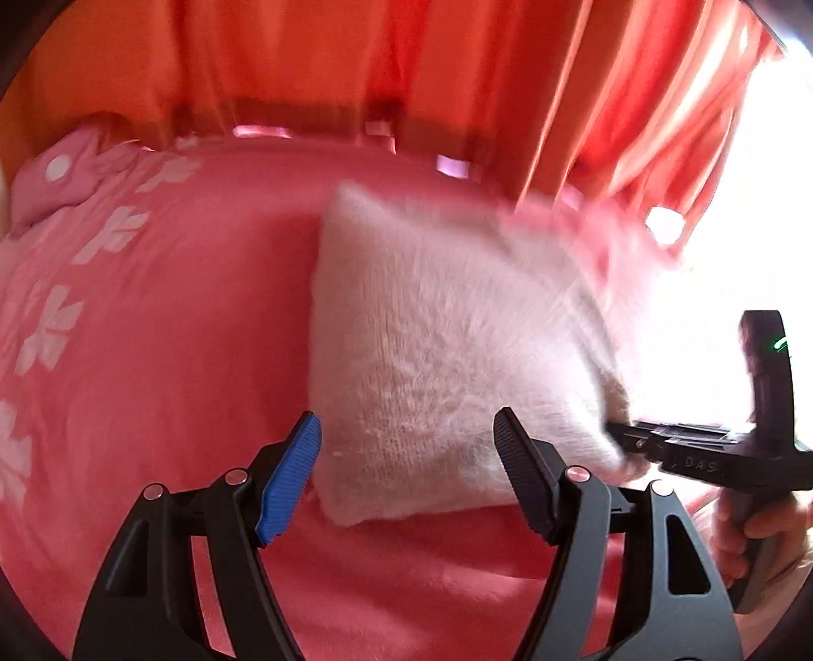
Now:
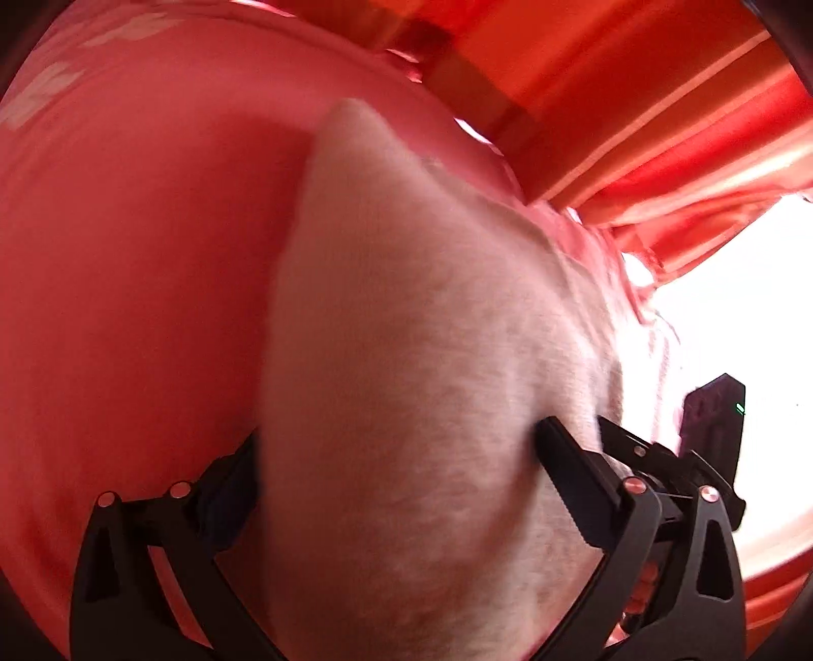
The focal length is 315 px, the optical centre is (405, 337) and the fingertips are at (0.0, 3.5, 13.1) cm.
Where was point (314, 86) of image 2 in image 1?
[318, 183]
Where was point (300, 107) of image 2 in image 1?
[311, 201]
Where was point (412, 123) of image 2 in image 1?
[395, 185]
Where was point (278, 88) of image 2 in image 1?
[293, 192]
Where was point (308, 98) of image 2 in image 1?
[315, 190]
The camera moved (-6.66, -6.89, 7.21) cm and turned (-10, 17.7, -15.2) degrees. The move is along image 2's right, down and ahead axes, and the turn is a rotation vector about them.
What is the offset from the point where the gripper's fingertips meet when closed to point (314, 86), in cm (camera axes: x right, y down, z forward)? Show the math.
Match in image 1: (318, 183)
Lens distortion: too large to triangulate
Depth by eye ≈ 18.2 cm
Right of the camera ≈ -7.2 cm
Down from the camera ≈ -19.8 cm
From the fingertips = (right, down, depth) - fingertips = (-7.2, -19.8, 18.2) - (0.0, 3.5, 13.1) = (-7.2, -23.3, 5.1) cm
Between the fingers? no
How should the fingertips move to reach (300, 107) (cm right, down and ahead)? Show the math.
Match in image 1: (311, 201)
Lens distortion: too large to triangulate
Depth by eye ≈ 16.6 cm
Right of the camera ≈ -7.3 cm
Down from the camera ≈ -15.9 cm
From the fingertips = (right, down, depth) - fingertips = (-7.3, -15.9, 16.6) - (0.0, 3.5, 13.1) = (-7.3, -19.4, 3.5) cm
Between the fingers? no
